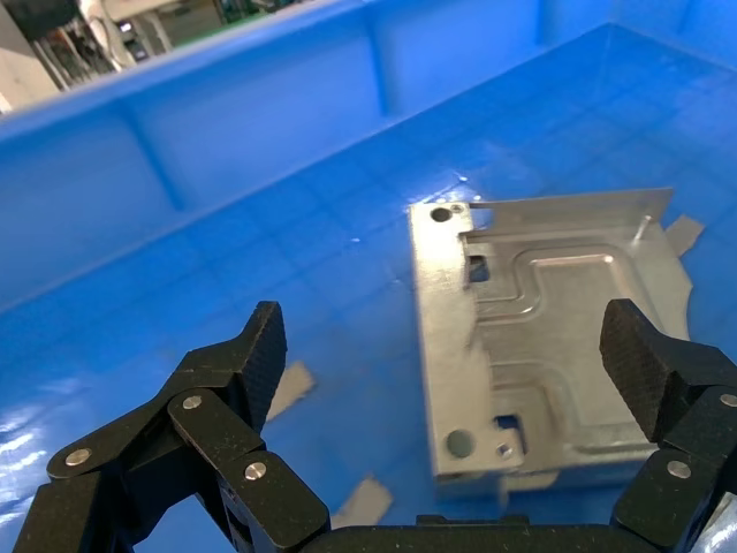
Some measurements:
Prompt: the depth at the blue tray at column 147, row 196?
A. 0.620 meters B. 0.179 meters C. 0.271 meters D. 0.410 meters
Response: D.

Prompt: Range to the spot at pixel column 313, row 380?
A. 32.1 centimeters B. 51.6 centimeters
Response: A.

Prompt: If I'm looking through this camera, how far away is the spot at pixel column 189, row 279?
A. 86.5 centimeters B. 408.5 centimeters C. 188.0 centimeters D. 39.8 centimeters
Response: D.

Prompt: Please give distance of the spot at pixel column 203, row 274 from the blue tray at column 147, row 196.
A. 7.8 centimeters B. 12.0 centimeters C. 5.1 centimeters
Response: A.

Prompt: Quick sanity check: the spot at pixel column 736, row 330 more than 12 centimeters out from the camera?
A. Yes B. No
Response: A.

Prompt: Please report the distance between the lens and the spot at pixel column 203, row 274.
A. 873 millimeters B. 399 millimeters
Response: B.

